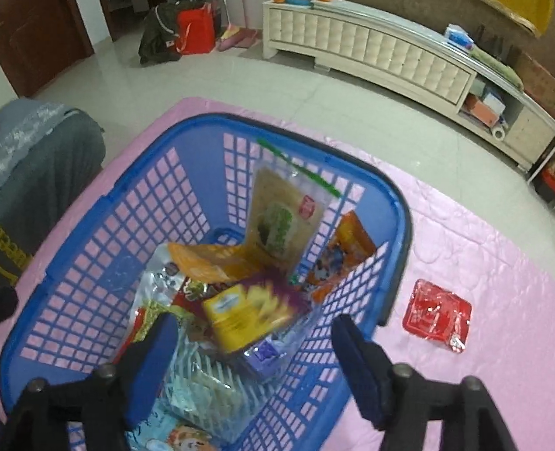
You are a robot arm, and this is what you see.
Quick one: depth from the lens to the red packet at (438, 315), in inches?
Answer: 9.1 inches
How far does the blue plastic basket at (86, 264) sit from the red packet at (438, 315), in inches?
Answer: 12.4 inches
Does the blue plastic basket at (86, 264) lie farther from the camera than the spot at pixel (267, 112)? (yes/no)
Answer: No
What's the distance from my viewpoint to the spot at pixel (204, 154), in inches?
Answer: 7.9 inches
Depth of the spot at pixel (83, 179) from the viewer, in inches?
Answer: 19.8 inches
